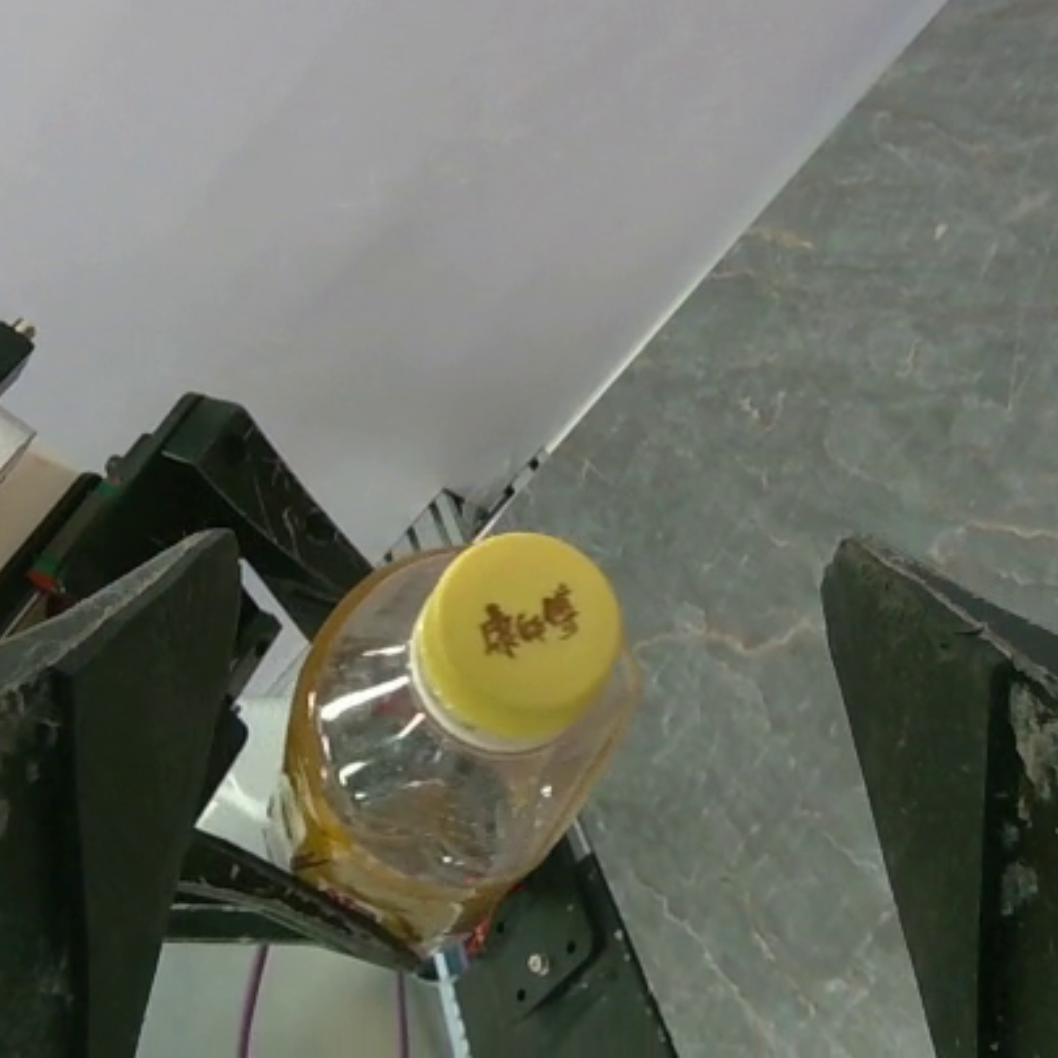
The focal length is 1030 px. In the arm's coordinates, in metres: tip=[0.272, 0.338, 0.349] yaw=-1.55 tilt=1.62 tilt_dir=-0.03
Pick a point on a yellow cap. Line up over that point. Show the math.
Yellow cap: at (523, 625)
Going straight down, the gripper lands at: (581, 587)
Error right in the image ≈ -0.007 m
Error up in the image ≈ -0.006 m
Image right, in the arm's axes = (cos(yaw), sin(yaw)) = (cos(-1.55), sin(-1.55)) = (0.021, -1.000)
Image up, in the arm's axes = (-sin(yaw), cos(yaw)) = (1.000, 0.021)
Move = error right · image right + error up · image up = -0.007 · (0.021, -1.000) + (-0.006) · (1.000, 0.021) = (-0.006, 0.007) m
Target = tip + move = (0.272, 0.338) + (-0.006, 0.007) = (0.266, 0.345) m
Distance to move = √((-0.006)² + 0.007²) = 0.009 m
Lined up before moving (within 0.02 m)? 0.009 < 0.02, so yes
